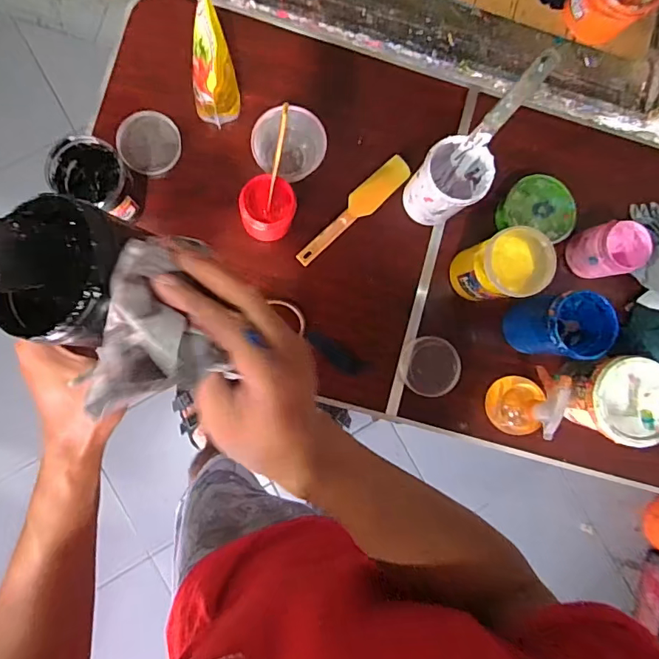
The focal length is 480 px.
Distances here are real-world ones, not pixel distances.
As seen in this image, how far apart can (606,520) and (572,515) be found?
99 mm

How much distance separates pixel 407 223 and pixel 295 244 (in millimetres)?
191

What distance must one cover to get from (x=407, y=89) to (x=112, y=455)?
1.23 m

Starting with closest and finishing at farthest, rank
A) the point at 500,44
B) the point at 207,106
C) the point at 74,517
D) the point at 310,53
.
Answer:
the point at 74,517 → the point at 207,106 → the point at 310,53 → the point at 500,44

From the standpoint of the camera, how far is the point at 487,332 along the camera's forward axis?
0.80m

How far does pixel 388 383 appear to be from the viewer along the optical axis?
0.80 meters

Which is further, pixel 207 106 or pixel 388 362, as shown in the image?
pixel 388 362

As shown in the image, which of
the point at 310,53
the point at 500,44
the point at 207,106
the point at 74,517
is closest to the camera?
the point at 74,517

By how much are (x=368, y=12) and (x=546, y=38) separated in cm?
55.0

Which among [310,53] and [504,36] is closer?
[310,53]

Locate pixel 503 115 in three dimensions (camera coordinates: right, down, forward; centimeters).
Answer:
(22.3, -27.7, 60.8)

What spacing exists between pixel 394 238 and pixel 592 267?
32.4 centimetres

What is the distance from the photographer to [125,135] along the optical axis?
0.74 m

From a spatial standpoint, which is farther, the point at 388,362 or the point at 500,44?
the point at 500,44

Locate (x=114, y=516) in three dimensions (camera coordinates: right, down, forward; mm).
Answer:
(-614, 526, 1368)

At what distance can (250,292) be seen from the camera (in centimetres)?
26.4

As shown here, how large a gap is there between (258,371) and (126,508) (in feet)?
4.40

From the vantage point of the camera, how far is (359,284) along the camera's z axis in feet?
2.63

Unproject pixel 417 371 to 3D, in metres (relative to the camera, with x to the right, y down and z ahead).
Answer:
(0.144, 0.068, 0.799)

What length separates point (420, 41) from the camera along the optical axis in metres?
1.40

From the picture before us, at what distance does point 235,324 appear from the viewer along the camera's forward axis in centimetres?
24.9

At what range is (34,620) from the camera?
0.34 meters

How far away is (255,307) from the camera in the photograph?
262 millimetres
